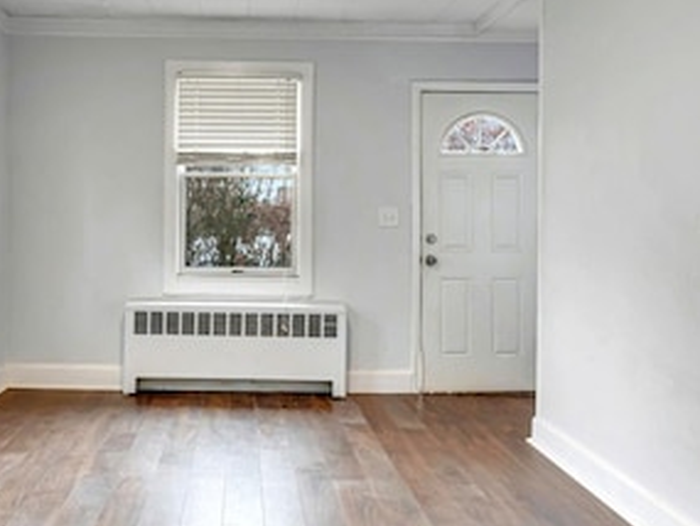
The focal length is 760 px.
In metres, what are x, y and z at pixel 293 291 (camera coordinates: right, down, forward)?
(-0.39, 0.18, 5.02)

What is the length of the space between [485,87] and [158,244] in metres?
2.39

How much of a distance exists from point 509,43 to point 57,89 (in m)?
2.99

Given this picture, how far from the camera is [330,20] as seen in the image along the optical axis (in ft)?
15.9

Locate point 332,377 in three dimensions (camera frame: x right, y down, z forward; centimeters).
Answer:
(-13, 72, 491)

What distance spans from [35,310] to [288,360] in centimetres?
168

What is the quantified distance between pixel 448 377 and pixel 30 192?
9.84 feet

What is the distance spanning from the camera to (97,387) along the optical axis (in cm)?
483

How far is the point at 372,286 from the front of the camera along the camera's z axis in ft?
16.7

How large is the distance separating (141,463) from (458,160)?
288 cm

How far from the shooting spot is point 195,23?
15.6 feet

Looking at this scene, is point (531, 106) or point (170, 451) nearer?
point (170, 451)

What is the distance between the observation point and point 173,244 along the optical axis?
4870mm

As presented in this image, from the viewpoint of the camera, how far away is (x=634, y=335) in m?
3.14

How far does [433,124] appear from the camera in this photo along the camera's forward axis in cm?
513

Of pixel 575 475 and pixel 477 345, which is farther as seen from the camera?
pixel 477 345

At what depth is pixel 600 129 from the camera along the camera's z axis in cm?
338

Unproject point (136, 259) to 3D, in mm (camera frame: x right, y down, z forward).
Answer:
(-1409, -26, 4847)

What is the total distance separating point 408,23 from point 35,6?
2360 millimetres

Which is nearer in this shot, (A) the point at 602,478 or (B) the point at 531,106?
(A) the point at 602,478

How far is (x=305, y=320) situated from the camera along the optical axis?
16.0 ft
